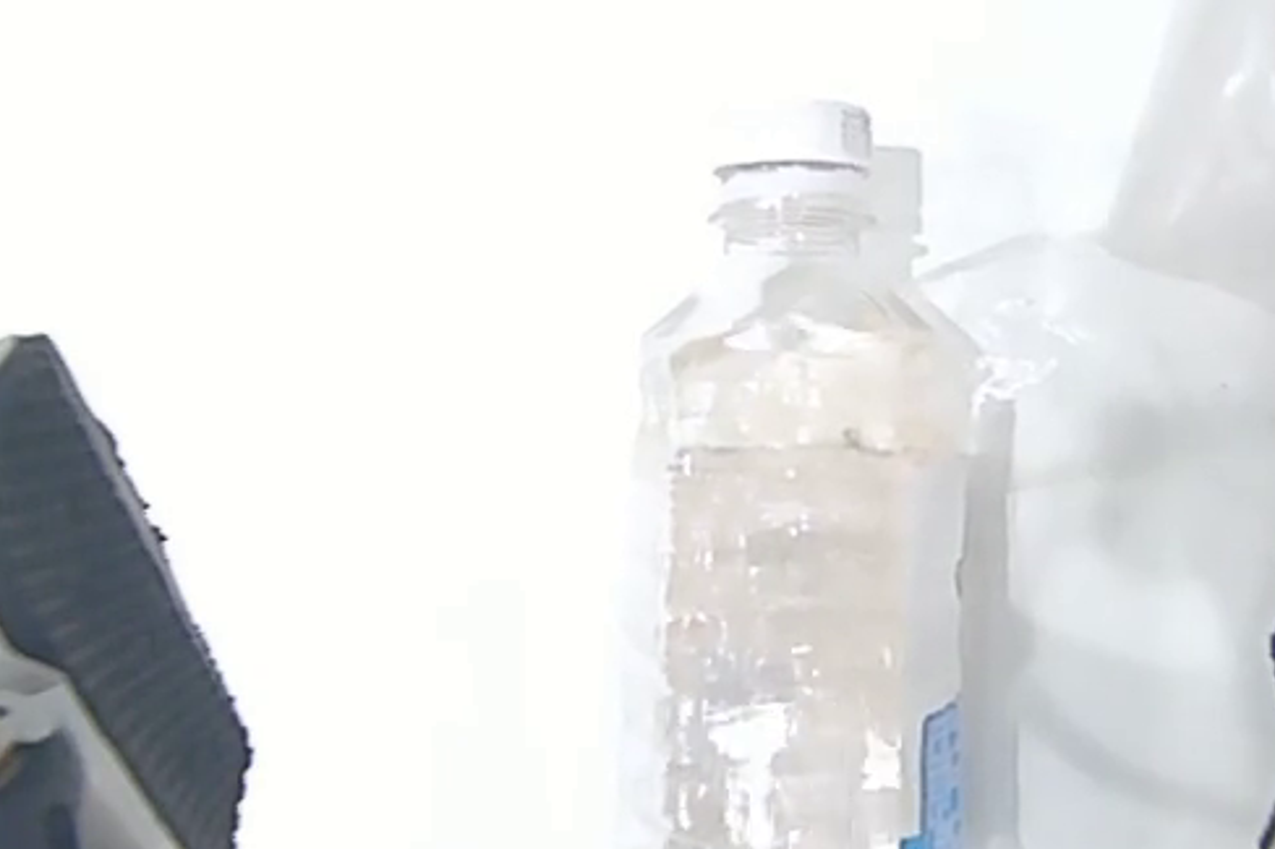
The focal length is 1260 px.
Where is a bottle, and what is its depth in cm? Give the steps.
Position in the image: (800, 424)
Opposite edges: (640, 617), (956, 621)
Apparent span = sqrt((956 - 640)^2 + (621 - 617)^2) = 316 px
Real span: about 5.6 cm
Distance = focal length * real span / apparent span = 1260 * 5.6 / 316 = 22.3 cm
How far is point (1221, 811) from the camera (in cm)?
24.2
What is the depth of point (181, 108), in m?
0.304
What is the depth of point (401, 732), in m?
0.291
